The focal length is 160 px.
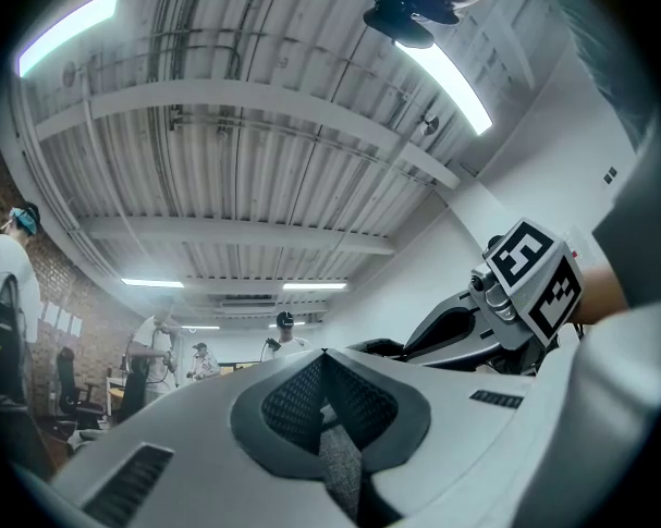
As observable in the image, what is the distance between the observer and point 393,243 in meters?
3.032

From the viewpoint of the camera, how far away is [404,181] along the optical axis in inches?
82.17

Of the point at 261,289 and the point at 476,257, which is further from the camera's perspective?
the point at 261,289

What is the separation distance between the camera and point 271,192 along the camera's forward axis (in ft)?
5.916

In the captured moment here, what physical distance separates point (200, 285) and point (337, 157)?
3.312 m

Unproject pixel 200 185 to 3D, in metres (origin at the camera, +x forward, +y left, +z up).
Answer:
(1.452, 1.454, 0.891)

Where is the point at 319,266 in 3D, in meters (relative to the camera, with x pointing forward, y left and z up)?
(3.395, 0.227, -0.045)

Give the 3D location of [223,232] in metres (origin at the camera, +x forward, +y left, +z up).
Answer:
(1.824, 1.338, 0.399)

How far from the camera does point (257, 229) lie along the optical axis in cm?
203.4

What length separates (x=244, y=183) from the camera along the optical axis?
1613 millimetres

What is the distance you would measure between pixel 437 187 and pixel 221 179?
2884 millimetres

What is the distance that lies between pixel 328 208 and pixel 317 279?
200.6cm

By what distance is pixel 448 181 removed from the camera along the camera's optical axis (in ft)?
5.727

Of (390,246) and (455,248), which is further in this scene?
(390,246)

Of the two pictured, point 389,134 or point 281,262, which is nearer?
point 389,134

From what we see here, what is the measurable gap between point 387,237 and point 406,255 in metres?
0.531

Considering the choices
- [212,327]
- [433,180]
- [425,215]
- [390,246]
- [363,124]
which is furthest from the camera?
[212,327]

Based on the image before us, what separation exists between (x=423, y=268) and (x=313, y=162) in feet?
7.521

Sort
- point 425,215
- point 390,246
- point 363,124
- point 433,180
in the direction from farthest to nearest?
point 390,246
point 425,215
point 433,180
point 363,124

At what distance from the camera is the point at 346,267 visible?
371.3cm

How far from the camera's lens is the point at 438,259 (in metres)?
2.325

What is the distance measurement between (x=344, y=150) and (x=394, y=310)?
108.86 inches

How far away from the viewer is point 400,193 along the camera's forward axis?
7.406ft
